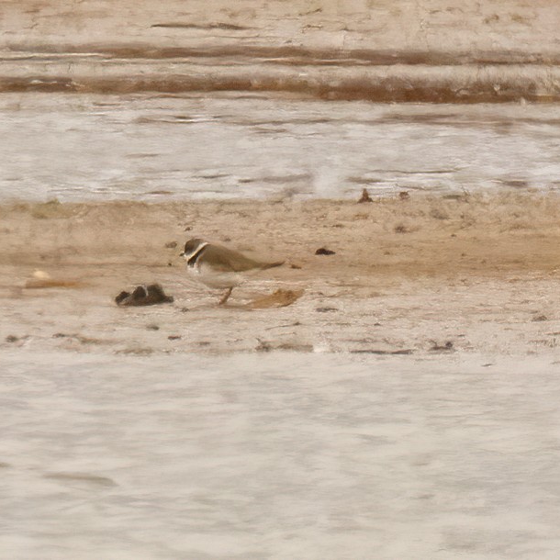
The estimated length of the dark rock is 0.09 m.
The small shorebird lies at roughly 2.81 m from the camera.
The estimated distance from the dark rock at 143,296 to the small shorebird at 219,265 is 0.15 m.
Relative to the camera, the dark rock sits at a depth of 2.74 m.
